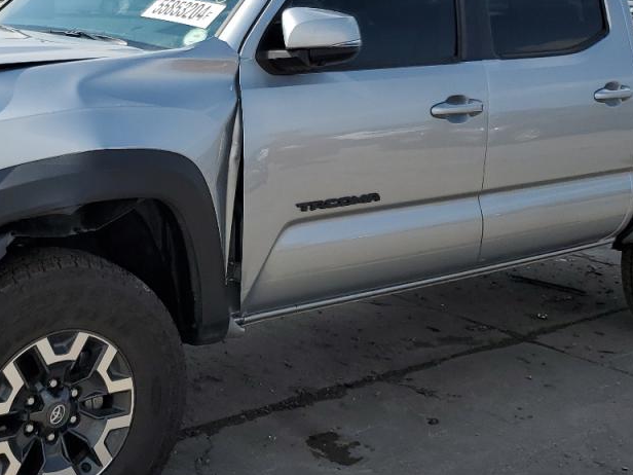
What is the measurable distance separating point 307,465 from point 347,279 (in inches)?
26.0

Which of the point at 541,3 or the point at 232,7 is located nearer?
the point at 232,7

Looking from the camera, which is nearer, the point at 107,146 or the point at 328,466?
the point at 107,146

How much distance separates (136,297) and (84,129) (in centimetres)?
51

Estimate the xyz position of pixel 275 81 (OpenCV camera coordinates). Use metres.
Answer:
(-0.13, -0.50, 3.38)

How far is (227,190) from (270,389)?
1392 millimetres

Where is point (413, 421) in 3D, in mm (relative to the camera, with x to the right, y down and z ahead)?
(367, 705, 4244)

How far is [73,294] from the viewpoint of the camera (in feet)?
9.41

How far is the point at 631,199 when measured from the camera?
15.8 feet

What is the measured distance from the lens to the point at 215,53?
10.7ft

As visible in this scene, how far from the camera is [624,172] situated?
4781mm

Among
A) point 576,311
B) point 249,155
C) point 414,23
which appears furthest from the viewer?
point 576,311

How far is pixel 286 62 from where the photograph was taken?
3.38 metres

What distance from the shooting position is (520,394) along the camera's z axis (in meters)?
4.61

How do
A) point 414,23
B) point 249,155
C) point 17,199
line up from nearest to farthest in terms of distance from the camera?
point 17,199 < point 249,155 < point 414,23

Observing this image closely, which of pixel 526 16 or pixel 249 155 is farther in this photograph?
pixel 526 16

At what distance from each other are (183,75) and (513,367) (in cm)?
241

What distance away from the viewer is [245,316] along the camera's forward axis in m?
3.52

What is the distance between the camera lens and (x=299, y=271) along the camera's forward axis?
358cm

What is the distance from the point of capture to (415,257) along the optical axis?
3958 millimetres

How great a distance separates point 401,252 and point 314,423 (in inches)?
30.3

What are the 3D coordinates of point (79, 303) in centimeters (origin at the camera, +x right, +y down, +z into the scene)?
(-65, 18, 289)

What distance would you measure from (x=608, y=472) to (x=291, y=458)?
111 centimetres
